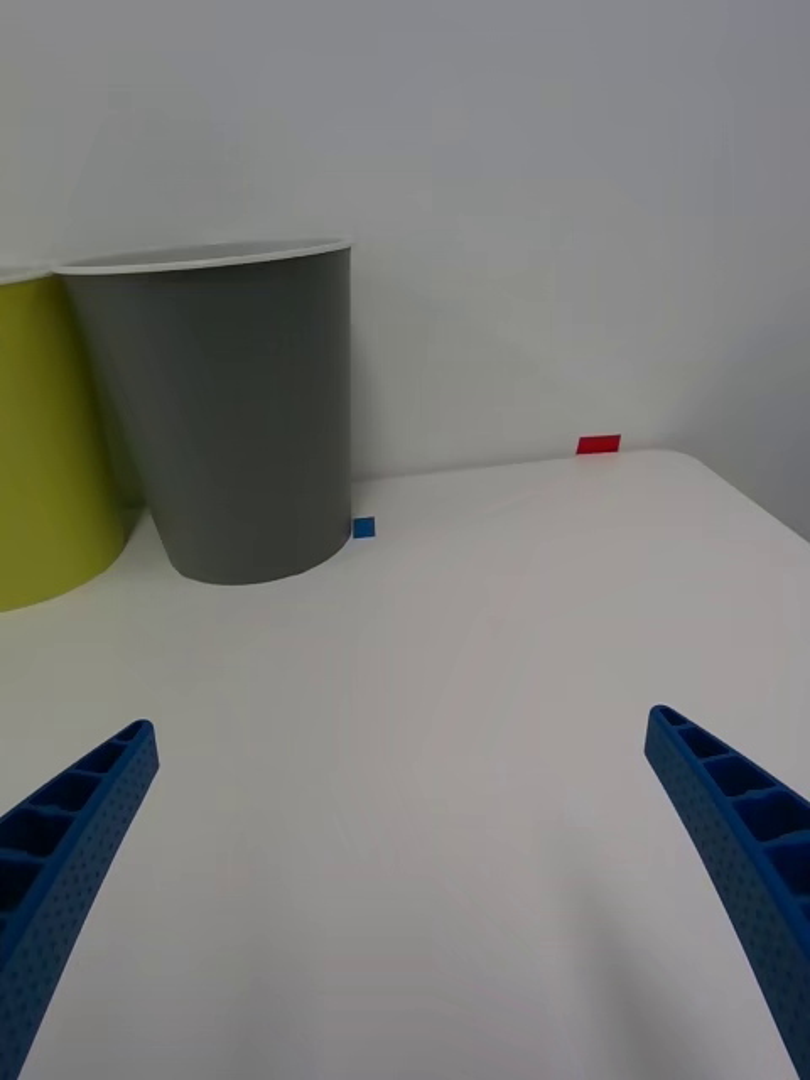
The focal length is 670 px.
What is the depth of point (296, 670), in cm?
41.0
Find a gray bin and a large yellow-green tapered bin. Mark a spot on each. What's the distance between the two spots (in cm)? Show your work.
Gray bin: pixel (232, 399), depth ~ 42.8 cm
Large yellow-green tapered bin: pixel (59, 512), depth ~ 49.4 cm
Difference across the image ~ 16.2 cm
Depth difference = 49.4 - 42.8 = 6.6 cm
Total distance = sqrt(difference across the image**2 + depth difference**2) = sqrt(16.2**2 + 6.6**2) = 17.5 cm
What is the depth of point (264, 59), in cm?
49.3
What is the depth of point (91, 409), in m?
0.511
